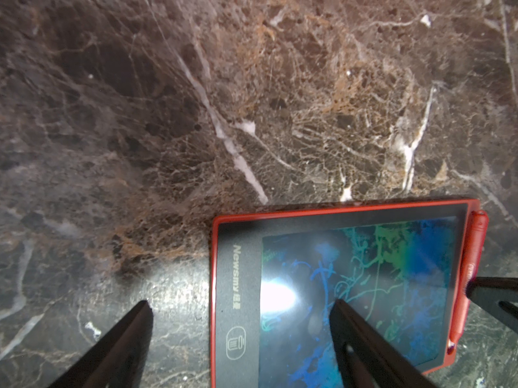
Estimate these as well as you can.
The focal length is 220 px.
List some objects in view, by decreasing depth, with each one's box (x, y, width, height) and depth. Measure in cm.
- red stylus pen: [450, 210, 39, 136], 17.3 cm
- red lcd writing tablet: [211, 199, 277, 189], 13.0 cm

